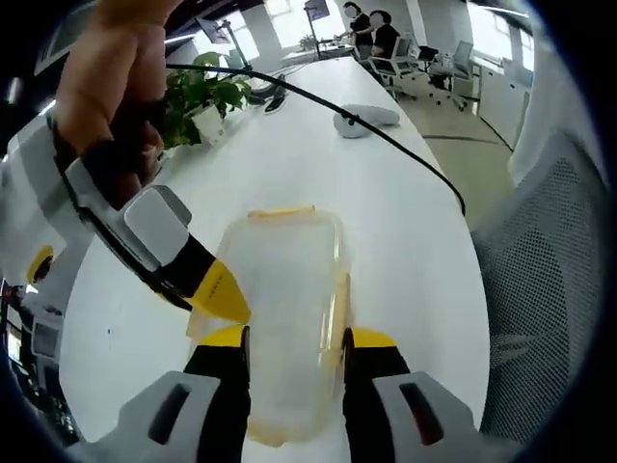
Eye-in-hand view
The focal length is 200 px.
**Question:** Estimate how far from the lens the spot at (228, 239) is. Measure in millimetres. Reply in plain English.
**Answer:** The scene depth at the spot at (228, 239) is 279 millimeters.

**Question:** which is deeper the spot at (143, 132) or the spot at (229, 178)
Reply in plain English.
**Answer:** Ranking the spot at (143, 132) and the spot at (229, 178) by depth, the farther comes out as the spot at (229, 178).

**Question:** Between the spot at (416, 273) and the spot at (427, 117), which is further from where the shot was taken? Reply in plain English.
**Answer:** For the spot at (427, 117) versus the spot at (416, 273), the deeper object is the spot at (427, 117).

